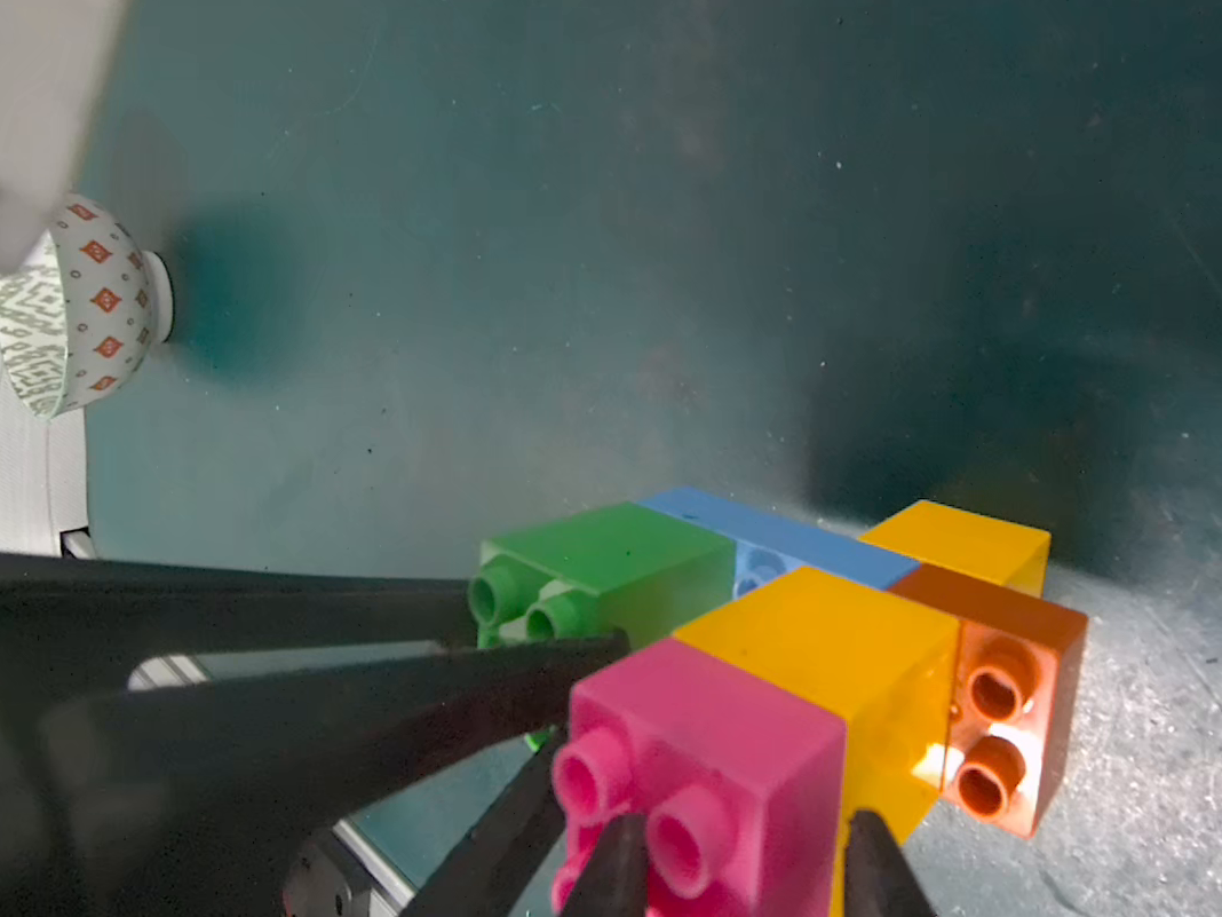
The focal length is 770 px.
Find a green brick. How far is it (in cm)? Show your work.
Pixel: (621, 568)
Edge pixels: (481, 571), (732, 578)
Size in the image = sqrt((732 - 481)^2 + (578 - 571)^2) = 251 px
Real size ≈ 4.9 cm
Depth = focal length * real size / size in the image = 770 * 4.9 / 251 = 15.0 cm
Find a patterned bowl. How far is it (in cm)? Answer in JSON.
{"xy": [87, 306], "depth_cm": 38.1}
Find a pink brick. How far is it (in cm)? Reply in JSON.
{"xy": [698, 749], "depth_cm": 8.9}
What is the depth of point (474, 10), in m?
0.259
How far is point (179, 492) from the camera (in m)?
0.433
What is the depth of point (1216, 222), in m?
0.151
